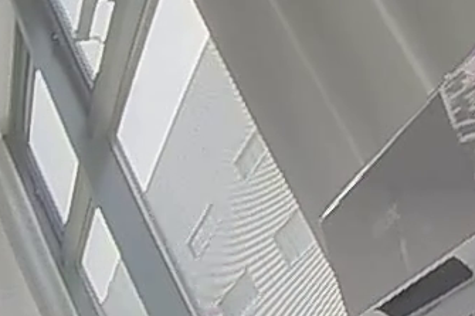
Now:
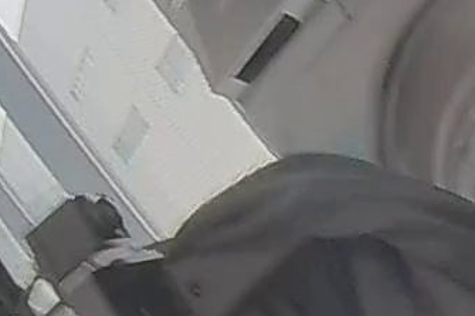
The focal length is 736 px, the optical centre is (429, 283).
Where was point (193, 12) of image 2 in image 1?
[342, 227]
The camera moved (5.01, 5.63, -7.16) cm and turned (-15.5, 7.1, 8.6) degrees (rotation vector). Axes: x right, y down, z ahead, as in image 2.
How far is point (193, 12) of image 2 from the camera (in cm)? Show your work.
Same point in image 1: (342, 227)
Lens distortion: too large to triangulate
Depth by eye ≈ 56.9 cm
